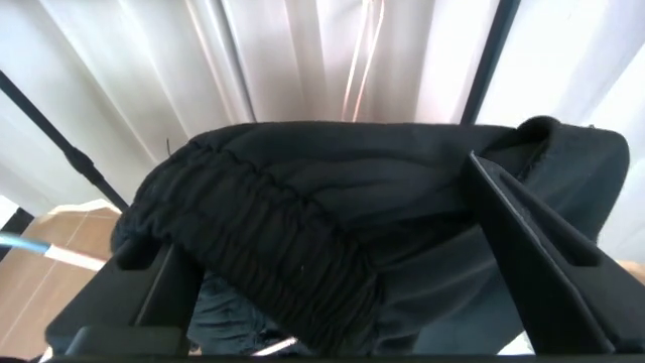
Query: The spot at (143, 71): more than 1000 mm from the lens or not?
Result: No.
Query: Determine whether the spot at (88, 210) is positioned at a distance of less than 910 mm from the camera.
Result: No.
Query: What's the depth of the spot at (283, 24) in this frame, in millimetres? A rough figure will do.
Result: 669
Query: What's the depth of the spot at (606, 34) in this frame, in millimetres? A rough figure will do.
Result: 603
